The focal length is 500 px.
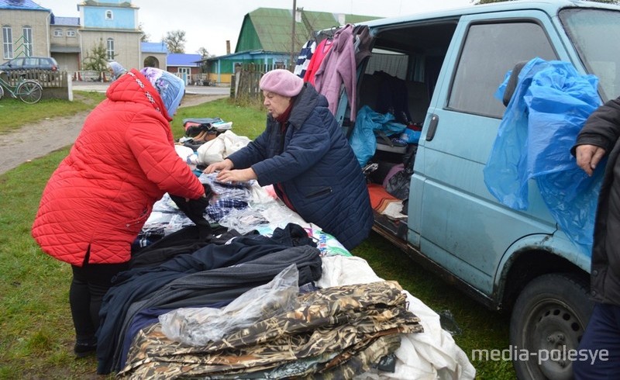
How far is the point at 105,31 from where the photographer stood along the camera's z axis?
169 feet

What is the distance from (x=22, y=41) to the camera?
4700 centimetres

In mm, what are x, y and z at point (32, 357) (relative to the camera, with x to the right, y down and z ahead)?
(-1775, 1067, 3184)

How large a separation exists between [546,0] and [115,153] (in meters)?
2.61

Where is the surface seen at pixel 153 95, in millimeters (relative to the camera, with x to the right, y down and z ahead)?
(-921, -555, 2939)

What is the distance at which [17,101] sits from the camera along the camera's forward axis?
17938 millimetres

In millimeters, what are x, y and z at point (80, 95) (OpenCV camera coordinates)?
(-10001, -4098, 21688)

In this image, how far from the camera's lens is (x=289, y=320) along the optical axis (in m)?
2.03

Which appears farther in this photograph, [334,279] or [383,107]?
[383,107]

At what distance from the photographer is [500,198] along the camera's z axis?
2.59m

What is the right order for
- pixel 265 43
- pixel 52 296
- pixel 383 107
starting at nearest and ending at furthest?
pixel 52 296, pixel 383 107, pixel 265 43

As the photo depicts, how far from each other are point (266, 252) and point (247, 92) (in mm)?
16033

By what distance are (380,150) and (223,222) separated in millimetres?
2341

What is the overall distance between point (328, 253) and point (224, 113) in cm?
1238

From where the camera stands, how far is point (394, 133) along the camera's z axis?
554 centimetres

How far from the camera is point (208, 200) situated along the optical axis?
3.40 meters

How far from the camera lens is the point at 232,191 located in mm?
4297

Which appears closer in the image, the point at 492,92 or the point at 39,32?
the point at 492,92

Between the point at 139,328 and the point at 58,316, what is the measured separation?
1.84 m

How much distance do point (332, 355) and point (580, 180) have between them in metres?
1.31

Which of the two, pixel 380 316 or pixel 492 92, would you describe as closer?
pixel 380 316

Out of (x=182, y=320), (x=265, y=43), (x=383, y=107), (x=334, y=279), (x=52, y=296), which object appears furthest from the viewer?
(x=265, y=43)

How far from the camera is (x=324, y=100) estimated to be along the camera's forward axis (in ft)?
11.9
